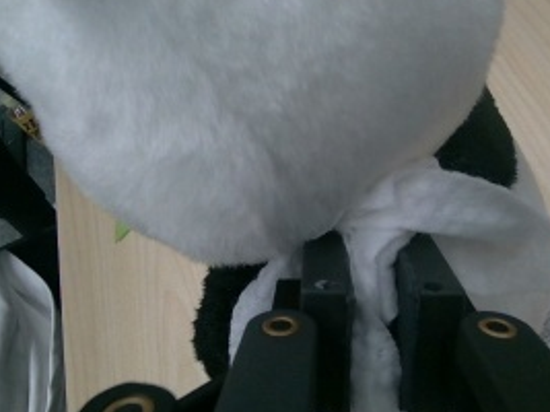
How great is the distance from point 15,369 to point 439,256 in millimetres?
356

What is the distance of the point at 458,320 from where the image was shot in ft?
0.234

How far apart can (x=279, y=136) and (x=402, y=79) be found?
2.9cm

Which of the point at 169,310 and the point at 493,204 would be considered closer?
the point at 493,204

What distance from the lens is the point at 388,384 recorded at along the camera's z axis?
0.258 ft

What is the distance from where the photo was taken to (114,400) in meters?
0.059

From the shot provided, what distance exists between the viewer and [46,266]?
440 millimetres

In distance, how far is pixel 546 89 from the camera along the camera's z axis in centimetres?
26.5

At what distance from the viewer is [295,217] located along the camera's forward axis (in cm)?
9.7

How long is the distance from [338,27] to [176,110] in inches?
1.42

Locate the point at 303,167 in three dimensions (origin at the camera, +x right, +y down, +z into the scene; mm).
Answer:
(7, -9, 102)

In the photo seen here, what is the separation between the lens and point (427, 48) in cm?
9.3

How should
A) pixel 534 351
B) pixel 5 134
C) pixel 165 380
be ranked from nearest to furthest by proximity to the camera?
pixel 534 351 → pixel 165 380 → pixel 5 134

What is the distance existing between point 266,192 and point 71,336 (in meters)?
0.218

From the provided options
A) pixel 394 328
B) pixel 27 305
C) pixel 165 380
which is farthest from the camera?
pixel 27 305

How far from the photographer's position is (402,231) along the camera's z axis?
9.3 centimetres

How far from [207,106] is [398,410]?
6.8 cm

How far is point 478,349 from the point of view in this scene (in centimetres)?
6.1

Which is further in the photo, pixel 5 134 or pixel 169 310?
pixel 5 134

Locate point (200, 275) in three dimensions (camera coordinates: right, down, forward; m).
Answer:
(-0.043, 0.041, 0.267)

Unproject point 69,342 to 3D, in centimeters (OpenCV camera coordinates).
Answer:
(-11.8, 8.0, 26.8)

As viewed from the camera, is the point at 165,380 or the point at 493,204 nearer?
the point at 493,204
